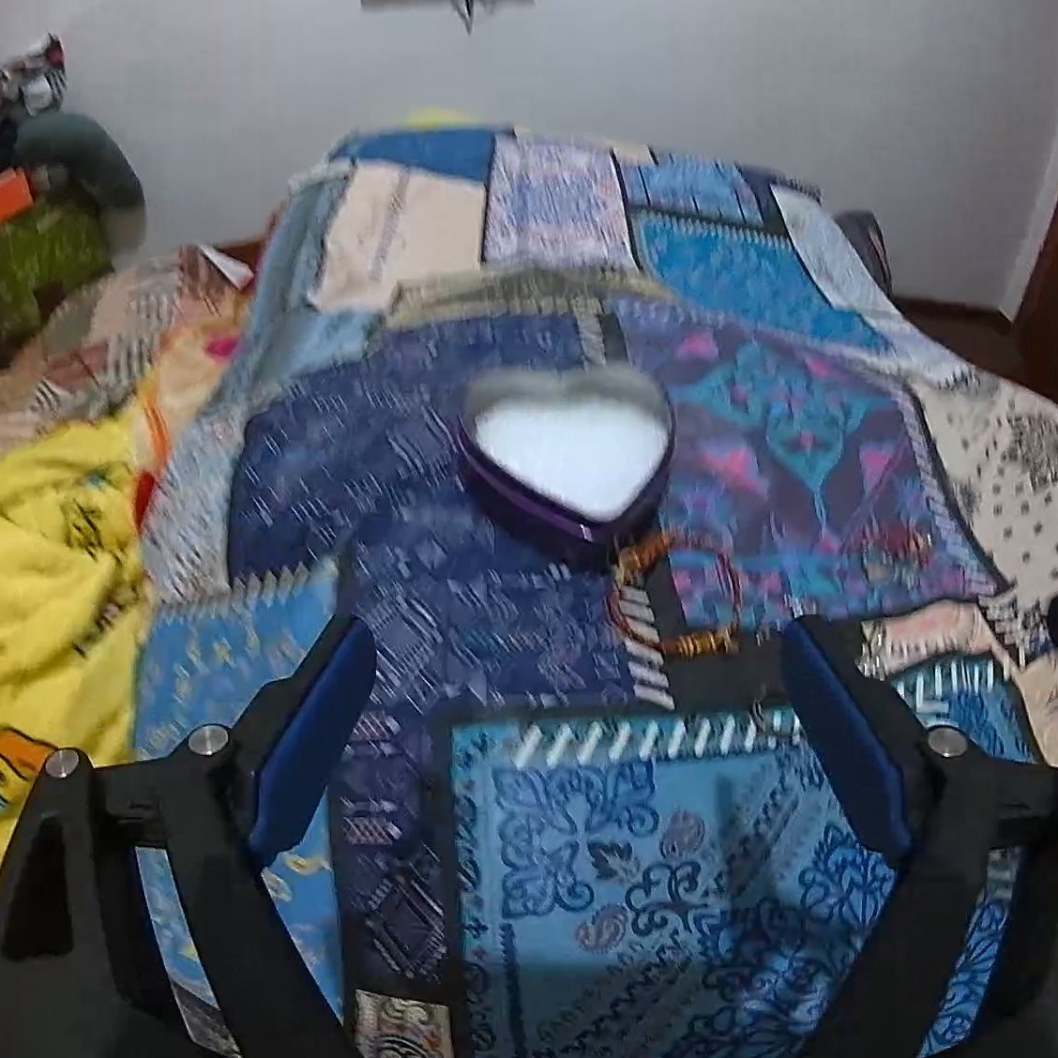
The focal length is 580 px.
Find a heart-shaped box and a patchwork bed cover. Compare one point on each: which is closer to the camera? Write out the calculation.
Heart-shaped box: at (563, 454), depth ≈ 25.4 cm
Patchwork bed cover: at (552, 865), depth ≈ 14.4 cm
Compare the depths: 14.4 < 25.4
Answer: patchwork bed cover
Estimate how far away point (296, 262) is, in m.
0.49
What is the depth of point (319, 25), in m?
0.97
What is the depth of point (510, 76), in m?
1.17
